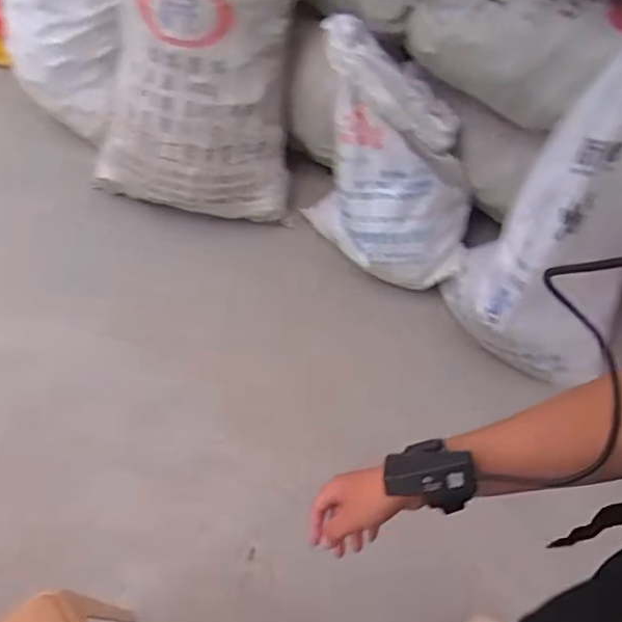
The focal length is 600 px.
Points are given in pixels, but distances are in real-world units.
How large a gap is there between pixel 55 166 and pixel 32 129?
0.137m

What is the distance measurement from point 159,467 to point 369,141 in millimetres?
884

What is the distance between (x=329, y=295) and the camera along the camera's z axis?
1.601 m

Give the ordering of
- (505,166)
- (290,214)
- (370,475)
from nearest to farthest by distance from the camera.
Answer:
(370,475) → (505,166) → (290,214)

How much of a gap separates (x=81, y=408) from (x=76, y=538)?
289 millimetres

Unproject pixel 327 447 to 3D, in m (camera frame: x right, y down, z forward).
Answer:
(0.040, 0.328, 1.456)

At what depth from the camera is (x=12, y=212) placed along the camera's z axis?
1650 mm

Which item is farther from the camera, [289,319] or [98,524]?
[289,319]

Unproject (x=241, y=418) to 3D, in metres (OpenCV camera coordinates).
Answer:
(-0.171, 0.265, 1.477)

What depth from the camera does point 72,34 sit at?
1.580m

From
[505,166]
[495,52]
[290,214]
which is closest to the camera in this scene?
[495,52]

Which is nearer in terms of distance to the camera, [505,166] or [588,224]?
[588,224]

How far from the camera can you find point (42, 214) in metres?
1.657

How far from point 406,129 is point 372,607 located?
3.491 feet

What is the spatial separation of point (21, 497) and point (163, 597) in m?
0.364

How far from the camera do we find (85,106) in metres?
1.734

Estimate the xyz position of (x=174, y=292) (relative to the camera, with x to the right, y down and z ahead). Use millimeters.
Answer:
(-370, -51, 1632)

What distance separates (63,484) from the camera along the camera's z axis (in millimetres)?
1259

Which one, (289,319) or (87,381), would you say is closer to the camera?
(87,381)

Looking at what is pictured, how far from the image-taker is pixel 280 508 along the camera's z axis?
54.11 inches

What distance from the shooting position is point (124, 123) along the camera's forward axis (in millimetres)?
1569

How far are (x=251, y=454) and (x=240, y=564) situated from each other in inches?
9.50

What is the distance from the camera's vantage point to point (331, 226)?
1602 millimetres
